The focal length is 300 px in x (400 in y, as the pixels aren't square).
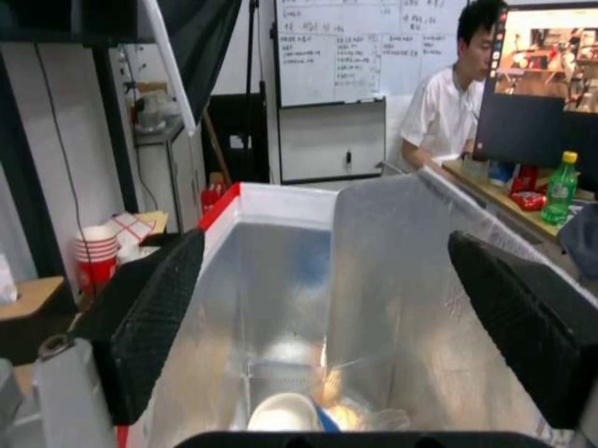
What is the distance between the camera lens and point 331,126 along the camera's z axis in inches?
102.69

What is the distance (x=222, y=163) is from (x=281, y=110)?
2.085ft

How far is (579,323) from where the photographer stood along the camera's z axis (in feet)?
0.235

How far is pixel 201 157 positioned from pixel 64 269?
5.949 ft

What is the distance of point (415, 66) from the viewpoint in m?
2.362

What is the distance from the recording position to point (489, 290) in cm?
9.8

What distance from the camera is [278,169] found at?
266.2cm

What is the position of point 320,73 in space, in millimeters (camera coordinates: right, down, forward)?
(154, -860, 2273)

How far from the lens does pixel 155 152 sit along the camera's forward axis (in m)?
1.540

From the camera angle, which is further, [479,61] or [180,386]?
[479,61]

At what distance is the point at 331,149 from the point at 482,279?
265.1 cm

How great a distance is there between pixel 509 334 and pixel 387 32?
2.502 meters

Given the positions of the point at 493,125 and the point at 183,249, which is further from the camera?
the point at 493,125

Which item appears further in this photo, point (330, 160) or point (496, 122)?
point (330, 160)

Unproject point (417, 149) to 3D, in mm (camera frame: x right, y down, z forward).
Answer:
(611, -300, 1572)

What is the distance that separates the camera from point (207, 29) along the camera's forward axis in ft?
3.387

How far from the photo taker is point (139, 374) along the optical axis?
7.7 cm
